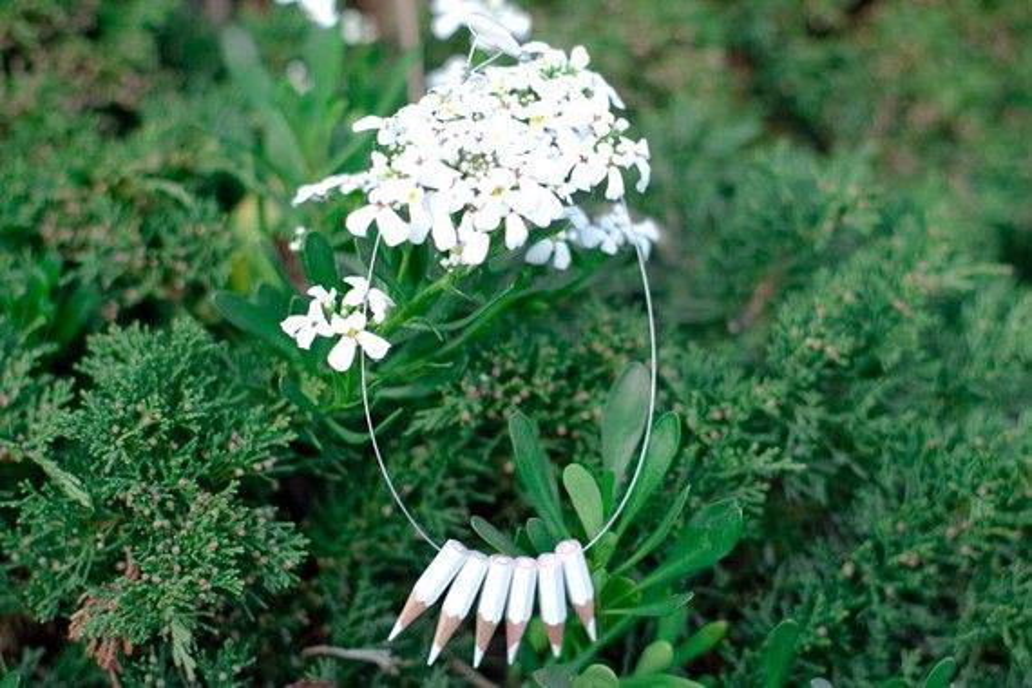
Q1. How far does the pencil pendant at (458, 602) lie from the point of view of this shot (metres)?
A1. 0.537

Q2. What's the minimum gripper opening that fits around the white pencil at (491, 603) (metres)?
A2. 0.007

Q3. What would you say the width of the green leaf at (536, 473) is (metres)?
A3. 0.010

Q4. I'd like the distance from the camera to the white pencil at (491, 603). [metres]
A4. 0.536

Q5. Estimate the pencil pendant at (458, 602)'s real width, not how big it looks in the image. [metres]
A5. 0.007

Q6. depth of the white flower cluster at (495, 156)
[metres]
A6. 0.555

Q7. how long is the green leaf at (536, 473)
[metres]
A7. 0.040

